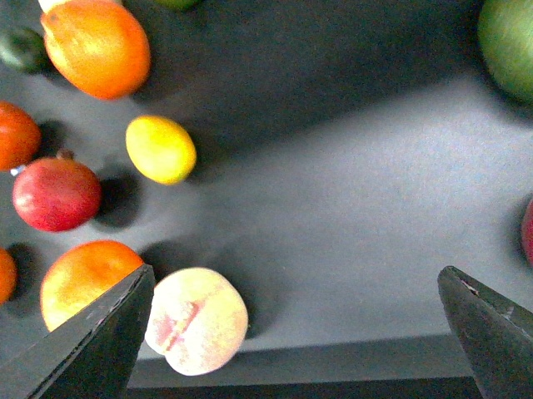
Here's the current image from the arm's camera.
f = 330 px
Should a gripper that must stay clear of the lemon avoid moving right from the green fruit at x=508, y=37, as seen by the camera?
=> no
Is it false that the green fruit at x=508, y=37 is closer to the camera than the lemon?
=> no
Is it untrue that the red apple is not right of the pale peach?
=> no
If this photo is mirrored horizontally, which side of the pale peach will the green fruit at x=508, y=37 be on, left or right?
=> left
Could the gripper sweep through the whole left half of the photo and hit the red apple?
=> yes
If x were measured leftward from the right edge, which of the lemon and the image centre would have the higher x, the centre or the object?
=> the object
